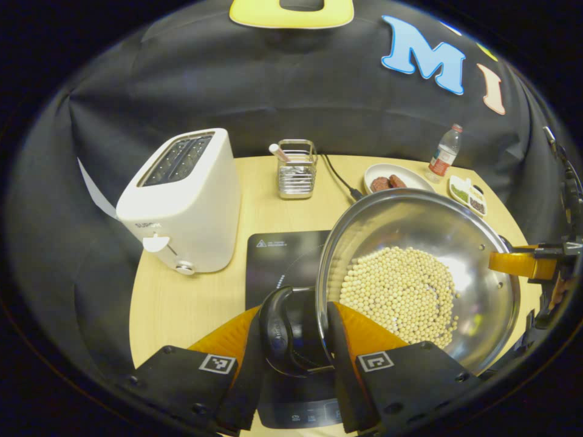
Give me the range from the camera to the induction cooktop located at column 282, row 261.
Answer:
From the viewpoint of this photo, the induction cooktop located at column 282, row 261 is 26.7 cm away.
Which lies at the greater depth: the spot at column 179, row 110 or the spot at column 382, row 223?
Answer:
Looking at the spot at column 179, row 110 and the spot at column 382, row 223, the one further back is the spot at column 179, row 110.
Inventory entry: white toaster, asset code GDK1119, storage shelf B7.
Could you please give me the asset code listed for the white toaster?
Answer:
The asset code listed for the white toaster is GDK1119.
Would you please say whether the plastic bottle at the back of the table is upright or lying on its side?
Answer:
It is upright.
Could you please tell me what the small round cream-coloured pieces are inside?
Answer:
The small round cream-coloured pieces are inside the shiny metal pan.
depth from camera for the pot located at column 421, row 243
Answer:
The estimated depth of the pot located at column 421, row 243 from the camera is 22.9 cm.
Could you estimate how far the spot at column 265, row 158 is from the camera?
Answer:
The picture puts the spot at column 265, row 158 at a depth of 53.0 cm.
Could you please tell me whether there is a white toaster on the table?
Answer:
Yes, there is.
